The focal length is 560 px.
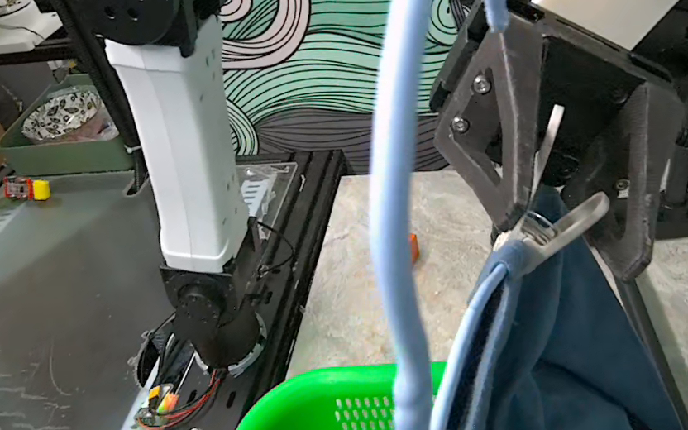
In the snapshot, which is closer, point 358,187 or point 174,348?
point 174,348

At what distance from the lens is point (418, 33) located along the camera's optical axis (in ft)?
0.199

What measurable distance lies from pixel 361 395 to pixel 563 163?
0.257 m

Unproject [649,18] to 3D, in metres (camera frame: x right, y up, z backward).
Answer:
(0.129, 0.077, -0.214)

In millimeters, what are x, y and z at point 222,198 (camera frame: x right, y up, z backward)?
(-93, 15, -462)

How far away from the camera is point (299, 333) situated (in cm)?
61.7

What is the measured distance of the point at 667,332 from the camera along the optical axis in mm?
516

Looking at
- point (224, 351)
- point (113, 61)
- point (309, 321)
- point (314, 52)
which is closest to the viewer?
point (113, 61)

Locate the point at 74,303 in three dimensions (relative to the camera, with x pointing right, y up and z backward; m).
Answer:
(-0.316, -0.092, -0.722)

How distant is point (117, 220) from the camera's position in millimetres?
825

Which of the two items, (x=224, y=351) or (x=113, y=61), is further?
(x=224, y=351)

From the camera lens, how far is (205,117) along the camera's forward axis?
1.319 ft

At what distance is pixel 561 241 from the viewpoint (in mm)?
195

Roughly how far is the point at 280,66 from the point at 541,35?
0.583 m

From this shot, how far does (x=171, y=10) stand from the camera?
0.316m

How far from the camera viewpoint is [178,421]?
560 mm

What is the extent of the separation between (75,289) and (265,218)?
0.239 metres

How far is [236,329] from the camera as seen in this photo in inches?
21.99

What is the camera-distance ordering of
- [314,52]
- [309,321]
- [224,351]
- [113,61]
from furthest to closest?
[314,52], [309,321], [224,351], [113,61]

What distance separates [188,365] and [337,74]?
38.0 cm

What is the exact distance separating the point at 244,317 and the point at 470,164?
0.384m

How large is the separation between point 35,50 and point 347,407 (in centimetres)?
125.5
